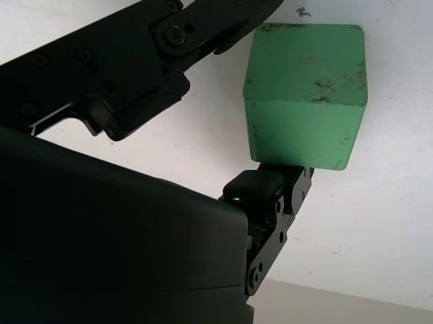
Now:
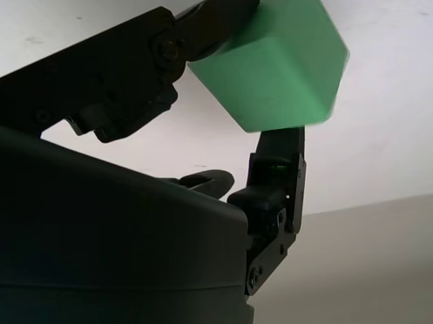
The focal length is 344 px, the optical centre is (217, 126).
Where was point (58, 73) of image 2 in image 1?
on the gripper
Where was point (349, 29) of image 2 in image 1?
out of view
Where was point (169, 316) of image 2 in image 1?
on the gripper
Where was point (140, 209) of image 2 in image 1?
on the gripper
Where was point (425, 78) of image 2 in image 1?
out of view
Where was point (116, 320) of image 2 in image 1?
on the gripper
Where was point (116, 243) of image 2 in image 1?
on the gripper
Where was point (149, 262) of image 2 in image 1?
on the gripper
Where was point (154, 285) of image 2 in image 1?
on the gripper
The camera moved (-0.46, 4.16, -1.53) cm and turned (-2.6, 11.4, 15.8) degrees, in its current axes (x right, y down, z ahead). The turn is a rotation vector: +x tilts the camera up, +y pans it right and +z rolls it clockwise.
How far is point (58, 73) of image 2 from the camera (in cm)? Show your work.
In image 1: it moves with the camera, so can't triangulate
Estimated depth ≈ 7.3 cm
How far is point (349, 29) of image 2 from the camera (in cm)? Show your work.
In image 1: out of view, so can't triangulate
Estimated depth ≈ 24.0 cm
